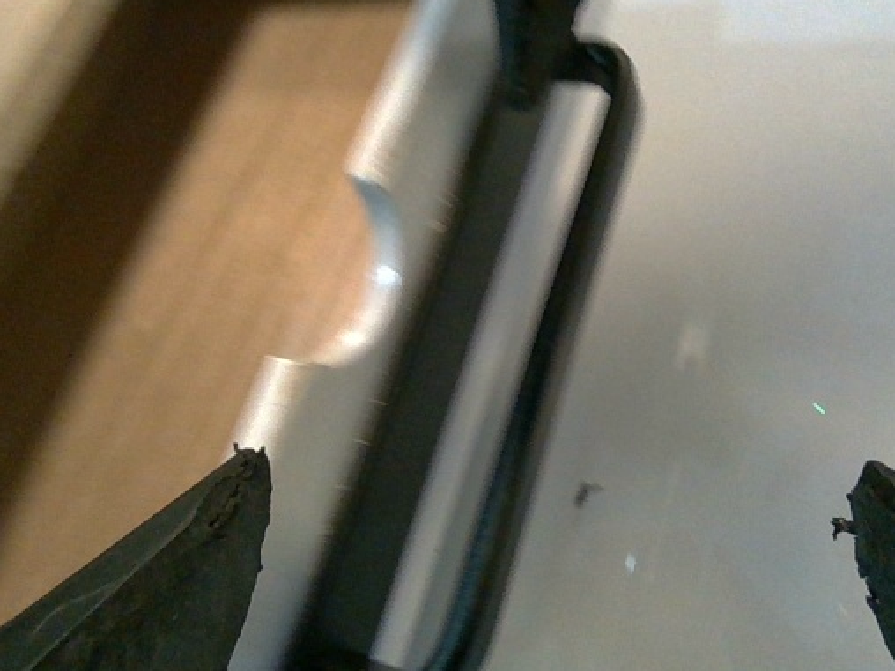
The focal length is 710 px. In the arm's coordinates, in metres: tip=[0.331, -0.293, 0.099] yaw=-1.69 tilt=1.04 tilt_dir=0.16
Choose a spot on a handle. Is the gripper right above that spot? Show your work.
Handle: pixel (539, 411)
Going straight down, the gripper lands at: (727, 606)
Error right in the image ≈ -0.013 m
Error up in the image ≈ 0.022 m
Image right, in the arm's axes = (cos(yaw), sin(yaw)) = (cos(-1.69), sin(-1.69)) = (-0.119, -0.993)
Image up, in the arm's axes = (-sin(yaw), cos(yaw)) = (0.993, -0.119)
Move = error right × image right + error up × image up = -0.013 × (-0.119, -0.993) + 0.022 × (0.993, -0.119) = (0.023, 0.010) m
Target = tip + move = (0.331, -0.293) + (0.023, 0.010) = (0.354, -0.283) m
Length of the move = √(0.023² + 0.010²) = 0.025 m
Lined up (within 0.02 m)? 0.025 ≥ 0.02, so no
